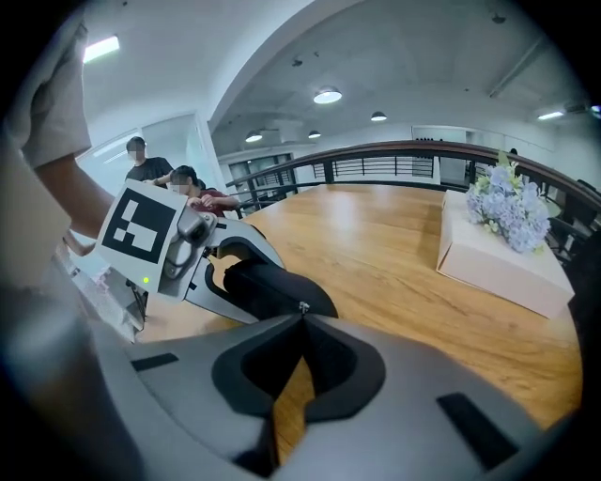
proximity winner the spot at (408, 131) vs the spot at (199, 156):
the spot at (199, 156)
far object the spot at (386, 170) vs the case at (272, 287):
the spot at (386, 170)
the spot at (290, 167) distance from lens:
119 centimeters
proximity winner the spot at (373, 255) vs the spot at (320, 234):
the spot at (373, 255)
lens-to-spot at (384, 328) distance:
13 centimeters
